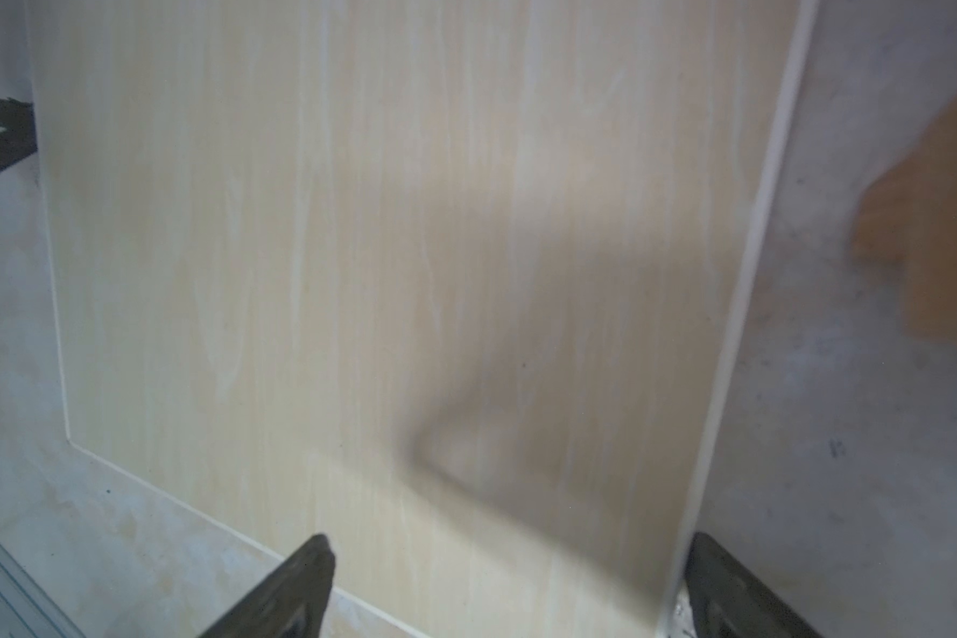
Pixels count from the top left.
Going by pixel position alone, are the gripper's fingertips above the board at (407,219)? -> Nope
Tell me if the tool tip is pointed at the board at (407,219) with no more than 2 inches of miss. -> Nope
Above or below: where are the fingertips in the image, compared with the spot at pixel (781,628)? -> Above
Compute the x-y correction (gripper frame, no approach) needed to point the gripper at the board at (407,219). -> 1.3 inches to the left, 2.7 inches up
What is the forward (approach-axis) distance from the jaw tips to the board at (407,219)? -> 1.9 inches
